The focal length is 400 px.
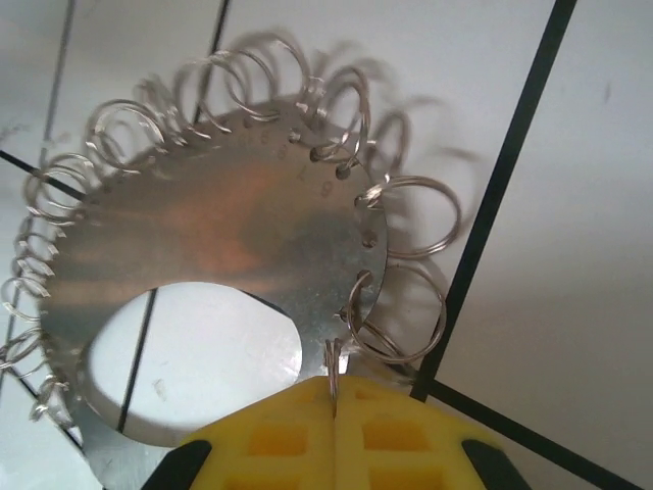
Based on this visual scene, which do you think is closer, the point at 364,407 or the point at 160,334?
the point at 364,407

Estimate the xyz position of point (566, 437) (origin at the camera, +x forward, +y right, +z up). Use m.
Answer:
(0.079, 0.048, -0.037)

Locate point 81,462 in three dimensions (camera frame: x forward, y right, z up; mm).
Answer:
(169, -104, -90)

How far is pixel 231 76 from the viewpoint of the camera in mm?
128

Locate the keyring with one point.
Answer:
(204, 235)

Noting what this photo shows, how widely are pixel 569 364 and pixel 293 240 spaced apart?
7.1 centimetres

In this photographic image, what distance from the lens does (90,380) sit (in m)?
0.16

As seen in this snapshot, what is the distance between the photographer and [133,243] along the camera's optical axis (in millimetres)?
146

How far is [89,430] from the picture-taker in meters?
0.16

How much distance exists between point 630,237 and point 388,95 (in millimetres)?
61

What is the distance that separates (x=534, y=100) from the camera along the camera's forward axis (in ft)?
0.27

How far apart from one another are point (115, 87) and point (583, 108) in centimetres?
16.2

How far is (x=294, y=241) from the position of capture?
111 mm

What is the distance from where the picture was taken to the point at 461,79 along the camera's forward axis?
0.09m

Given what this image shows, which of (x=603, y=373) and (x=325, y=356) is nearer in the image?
(x=603, y=373)

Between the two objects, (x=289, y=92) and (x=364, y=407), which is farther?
(x=289, y=92)

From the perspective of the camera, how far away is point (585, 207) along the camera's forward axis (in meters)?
0.08

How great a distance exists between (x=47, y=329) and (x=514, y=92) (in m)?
0.20
